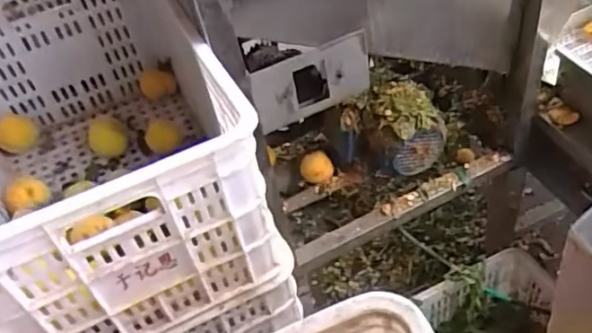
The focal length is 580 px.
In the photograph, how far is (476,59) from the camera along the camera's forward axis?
1080 mm

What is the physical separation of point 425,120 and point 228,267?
0.573m

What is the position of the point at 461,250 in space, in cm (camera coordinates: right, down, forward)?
(47.9, 24.3, 164.2)

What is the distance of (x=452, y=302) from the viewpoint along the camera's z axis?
137.0 cm

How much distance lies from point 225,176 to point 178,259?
0.136m

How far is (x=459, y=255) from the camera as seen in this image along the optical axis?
1635 mm

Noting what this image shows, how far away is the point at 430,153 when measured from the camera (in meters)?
1.235

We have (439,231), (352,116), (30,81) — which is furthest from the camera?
(439,231)

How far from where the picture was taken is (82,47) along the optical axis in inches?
40.86

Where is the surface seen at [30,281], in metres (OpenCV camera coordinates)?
(-0.274, 0.120, 0.635)

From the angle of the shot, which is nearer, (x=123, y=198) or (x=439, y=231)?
(x=123, y=198)

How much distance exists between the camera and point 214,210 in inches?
27.59

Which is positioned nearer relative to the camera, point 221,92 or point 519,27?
point 221,92

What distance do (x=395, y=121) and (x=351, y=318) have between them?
75.4 centimetres

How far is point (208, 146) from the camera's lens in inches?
24.51

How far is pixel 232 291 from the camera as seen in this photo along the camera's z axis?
813 millimetres

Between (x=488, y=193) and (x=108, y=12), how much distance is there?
1.247m

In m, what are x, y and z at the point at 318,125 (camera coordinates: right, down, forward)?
(0.053, -0.090, 1.285)

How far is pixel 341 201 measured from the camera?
6.168 feet

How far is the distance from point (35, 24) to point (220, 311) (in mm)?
552

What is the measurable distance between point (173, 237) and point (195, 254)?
50 mm

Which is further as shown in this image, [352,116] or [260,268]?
[352,116]

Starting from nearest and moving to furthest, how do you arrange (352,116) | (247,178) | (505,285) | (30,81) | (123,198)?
(123,198)
(247,178)
(30,81)
(352,116)
(505,285)
